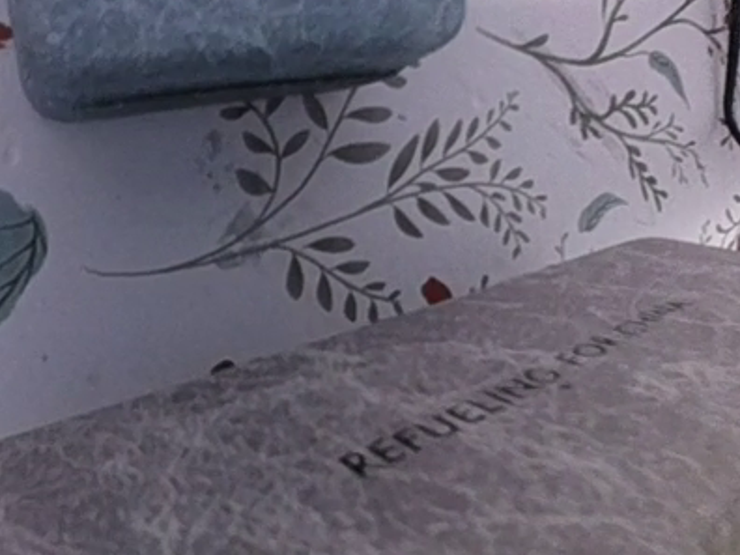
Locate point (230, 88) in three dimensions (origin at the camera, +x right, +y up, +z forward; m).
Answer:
(-0.020, 0.027, 0.088)

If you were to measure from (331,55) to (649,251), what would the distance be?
0.282 ft

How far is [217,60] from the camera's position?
74 millimetres

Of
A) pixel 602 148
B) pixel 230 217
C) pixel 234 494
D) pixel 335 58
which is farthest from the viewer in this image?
pixel 602 148

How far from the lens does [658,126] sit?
0.185m

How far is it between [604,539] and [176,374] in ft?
0.254

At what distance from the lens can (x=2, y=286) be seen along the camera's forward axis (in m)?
0.088

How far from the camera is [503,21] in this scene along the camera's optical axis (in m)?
0.145

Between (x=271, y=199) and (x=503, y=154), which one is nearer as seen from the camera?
(x=271, y=199)

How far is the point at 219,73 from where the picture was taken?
0.078 meters

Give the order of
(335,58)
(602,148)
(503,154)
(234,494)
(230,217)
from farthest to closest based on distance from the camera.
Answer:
(602,148) → (503,154) → (230,217) → (335,58) → (234,494)

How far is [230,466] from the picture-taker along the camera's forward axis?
0.064 metres

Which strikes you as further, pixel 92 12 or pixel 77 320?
pixel 77 320

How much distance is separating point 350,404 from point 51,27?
57 millimetres

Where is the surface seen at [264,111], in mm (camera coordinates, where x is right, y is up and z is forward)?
(-19, 30, 112)

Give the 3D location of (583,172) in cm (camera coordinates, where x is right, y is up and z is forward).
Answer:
(5.7, 2.8, 16.3)

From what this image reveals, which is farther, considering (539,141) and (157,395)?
(539,141)

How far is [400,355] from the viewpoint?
89 millimetres

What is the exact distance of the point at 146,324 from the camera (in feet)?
0.332

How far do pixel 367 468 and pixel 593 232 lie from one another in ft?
0.408

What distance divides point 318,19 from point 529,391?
0.176ft

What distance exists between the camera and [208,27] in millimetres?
70
